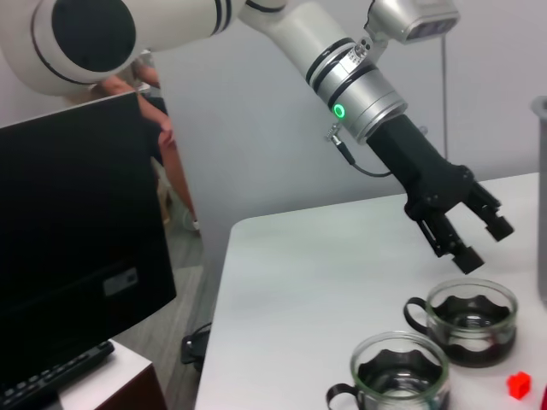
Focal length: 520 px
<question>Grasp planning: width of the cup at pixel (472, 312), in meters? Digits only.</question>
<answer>0.075</answer>
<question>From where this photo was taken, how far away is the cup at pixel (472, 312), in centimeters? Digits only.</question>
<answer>47.7</answer>
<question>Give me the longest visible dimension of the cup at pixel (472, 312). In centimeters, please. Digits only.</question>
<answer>10.6</answer>
